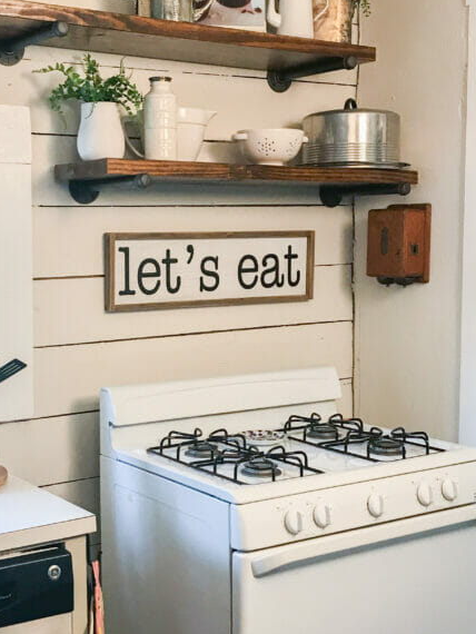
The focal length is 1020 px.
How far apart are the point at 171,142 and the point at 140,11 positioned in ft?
1.07

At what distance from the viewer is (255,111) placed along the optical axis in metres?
2.93

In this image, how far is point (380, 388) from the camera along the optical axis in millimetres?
3132

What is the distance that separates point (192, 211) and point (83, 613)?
3.91 ft

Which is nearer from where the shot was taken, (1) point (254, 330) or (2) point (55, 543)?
(2) point (55, 543)

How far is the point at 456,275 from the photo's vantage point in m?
2.87

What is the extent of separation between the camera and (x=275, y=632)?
2169 millimetres

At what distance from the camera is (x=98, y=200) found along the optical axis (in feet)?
8.67

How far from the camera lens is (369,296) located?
315 centimetres

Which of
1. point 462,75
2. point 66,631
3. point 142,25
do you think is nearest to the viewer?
point 66,631

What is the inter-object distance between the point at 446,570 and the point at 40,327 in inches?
45.9

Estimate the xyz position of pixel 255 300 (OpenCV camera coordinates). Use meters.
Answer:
(0.05, -0.05, 2.95)

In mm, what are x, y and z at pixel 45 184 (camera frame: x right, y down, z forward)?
(-482, -332, 2556)

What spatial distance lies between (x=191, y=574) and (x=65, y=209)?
969 millimetres

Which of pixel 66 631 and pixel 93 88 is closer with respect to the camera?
pixel 66 631

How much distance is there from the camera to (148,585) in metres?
2.44

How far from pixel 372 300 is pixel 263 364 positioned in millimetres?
412

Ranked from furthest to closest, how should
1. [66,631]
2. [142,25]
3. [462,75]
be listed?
[462,75], [142,25], [66,631]

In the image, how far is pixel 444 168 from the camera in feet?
9.49

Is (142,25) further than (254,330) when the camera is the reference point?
No

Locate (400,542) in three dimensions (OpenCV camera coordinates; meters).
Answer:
(0.38, 0.53, 2.38)

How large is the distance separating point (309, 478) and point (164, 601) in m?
0.48

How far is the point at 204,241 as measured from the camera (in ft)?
9.26
